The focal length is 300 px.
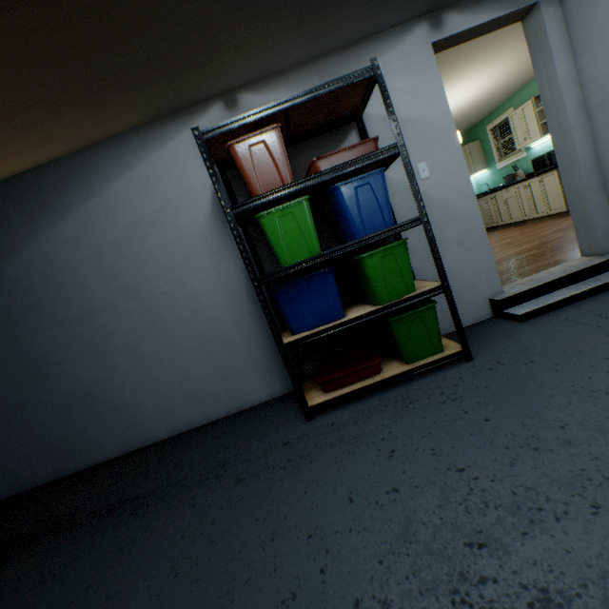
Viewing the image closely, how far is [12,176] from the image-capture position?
2.42m

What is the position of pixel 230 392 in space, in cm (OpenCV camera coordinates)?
(-65, 77, 268)

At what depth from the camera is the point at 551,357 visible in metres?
1.76

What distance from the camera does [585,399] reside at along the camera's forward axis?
1360 mm

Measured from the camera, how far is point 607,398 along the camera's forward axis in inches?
52.0

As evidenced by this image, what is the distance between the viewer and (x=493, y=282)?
263 centimetres

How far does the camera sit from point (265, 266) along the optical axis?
101 inches

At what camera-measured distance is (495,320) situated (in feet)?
8.43

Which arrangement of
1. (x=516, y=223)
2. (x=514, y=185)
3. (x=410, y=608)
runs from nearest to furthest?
1. (x=410, y=608)
2. (x=514, y=185)
3. (x=516, y=223)

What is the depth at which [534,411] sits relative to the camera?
140cm

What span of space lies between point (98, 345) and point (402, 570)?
2681 millimetres

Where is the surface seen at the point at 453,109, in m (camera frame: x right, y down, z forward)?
(2.72, -3.55, 5.55)

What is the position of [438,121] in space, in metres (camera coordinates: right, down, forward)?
(1.08, -1.48, 2.47)

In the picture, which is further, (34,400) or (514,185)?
(514,185)

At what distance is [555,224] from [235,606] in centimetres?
640

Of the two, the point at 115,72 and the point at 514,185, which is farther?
the point at 514,185

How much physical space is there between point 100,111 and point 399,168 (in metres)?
2.23

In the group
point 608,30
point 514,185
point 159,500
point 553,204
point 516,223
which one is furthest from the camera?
point 516,223

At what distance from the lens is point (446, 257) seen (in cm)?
260

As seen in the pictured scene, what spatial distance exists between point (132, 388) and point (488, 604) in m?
2.71

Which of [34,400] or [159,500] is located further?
[34,400]

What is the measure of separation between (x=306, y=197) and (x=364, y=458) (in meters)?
1.52

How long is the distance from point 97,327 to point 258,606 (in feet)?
7.81
